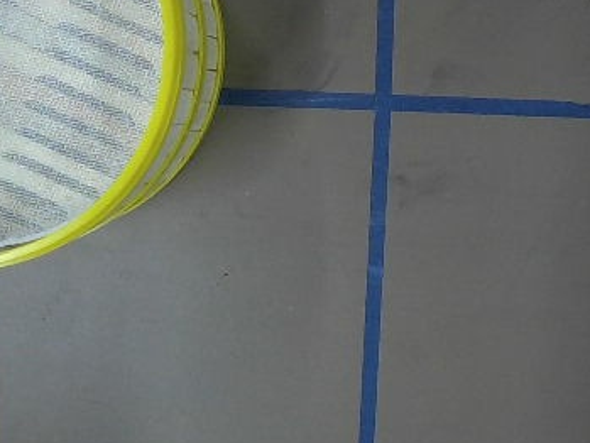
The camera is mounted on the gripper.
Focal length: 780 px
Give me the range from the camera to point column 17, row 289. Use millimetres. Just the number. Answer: 499
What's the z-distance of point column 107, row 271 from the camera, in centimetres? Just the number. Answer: 49.4
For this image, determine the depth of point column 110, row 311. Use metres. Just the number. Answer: 0.498
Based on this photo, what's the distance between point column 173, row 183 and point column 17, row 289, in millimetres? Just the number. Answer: 117
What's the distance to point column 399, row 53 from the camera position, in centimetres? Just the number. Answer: 46.0
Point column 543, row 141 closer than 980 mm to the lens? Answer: Yes
